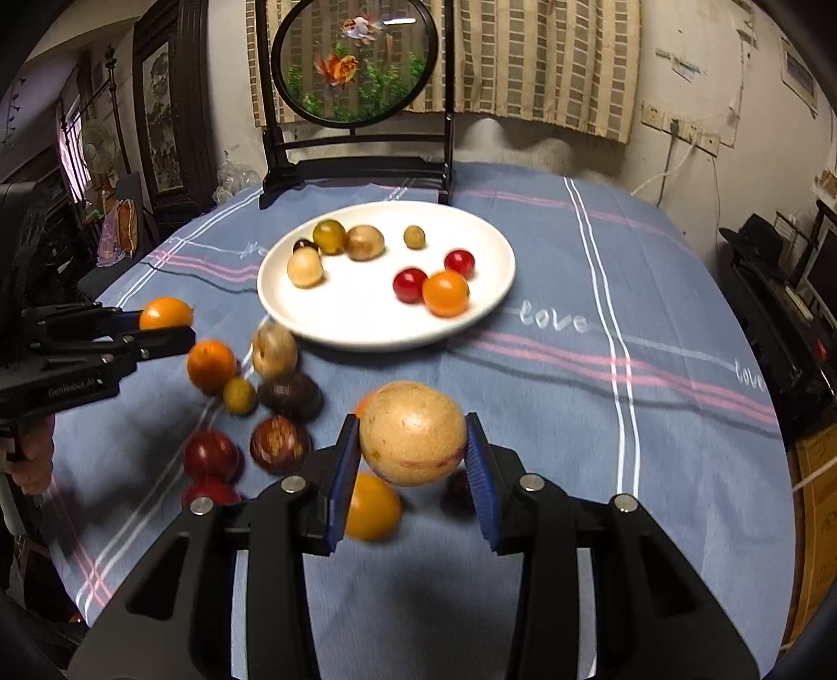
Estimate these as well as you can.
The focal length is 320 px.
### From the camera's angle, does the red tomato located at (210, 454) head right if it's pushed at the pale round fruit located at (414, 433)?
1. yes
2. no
1

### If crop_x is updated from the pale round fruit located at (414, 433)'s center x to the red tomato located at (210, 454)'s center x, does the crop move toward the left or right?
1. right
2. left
2

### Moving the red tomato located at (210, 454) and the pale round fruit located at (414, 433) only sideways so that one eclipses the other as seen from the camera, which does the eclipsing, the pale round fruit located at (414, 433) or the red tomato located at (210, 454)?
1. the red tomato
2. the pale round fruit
2

